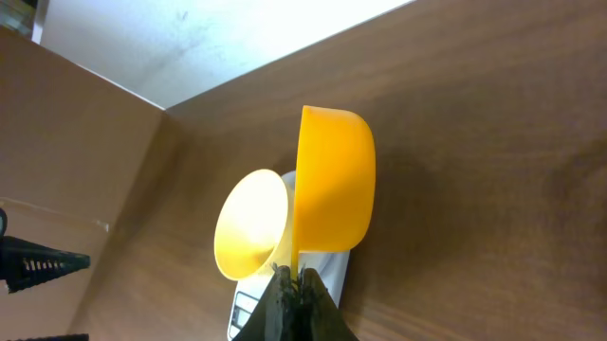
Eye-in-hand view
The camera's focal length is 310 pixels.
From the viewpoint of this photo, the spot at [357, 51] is 18 inches away.
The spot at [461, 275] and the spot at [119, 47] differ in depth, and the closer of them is the spot at [461, 275].
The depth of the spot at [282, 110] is 21 inches.
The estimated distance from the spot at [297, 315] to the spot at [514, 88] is 12 inches.
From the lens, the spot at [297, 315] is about 3 inches away.
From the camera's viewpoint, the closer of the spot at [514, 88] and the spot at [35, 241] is the spot at [514, 88].
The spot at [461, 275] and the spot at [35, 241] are 40 inches apart.
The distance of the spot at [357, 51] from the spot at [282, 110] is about 6 inches.
